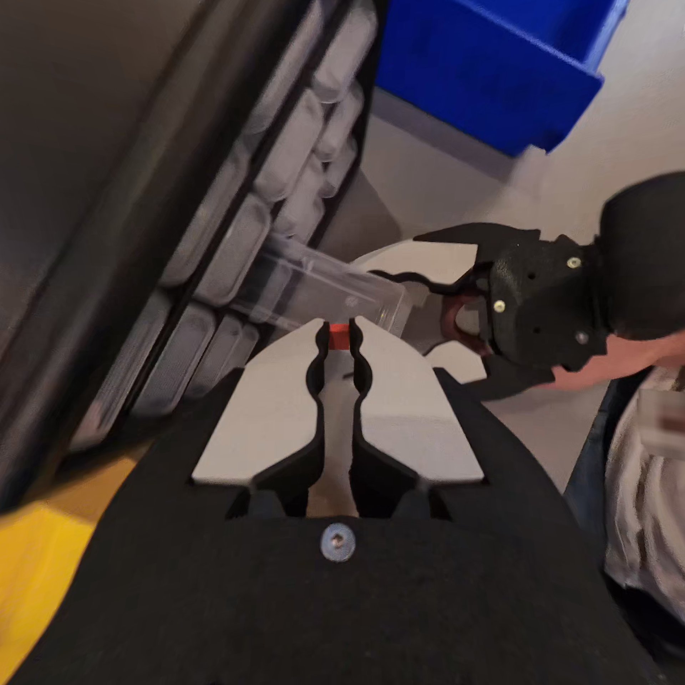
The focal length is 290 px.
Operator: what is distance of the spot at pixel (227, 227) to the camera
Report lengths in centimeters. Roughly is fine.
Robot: Looks like 13cm.
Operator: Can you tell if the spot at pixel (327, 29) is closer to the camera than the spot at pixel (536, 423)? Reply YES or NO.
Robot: YES.
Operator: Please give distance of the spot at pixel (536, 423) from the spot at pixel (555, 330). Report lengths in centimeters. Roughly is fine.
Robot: It's about 19cm.
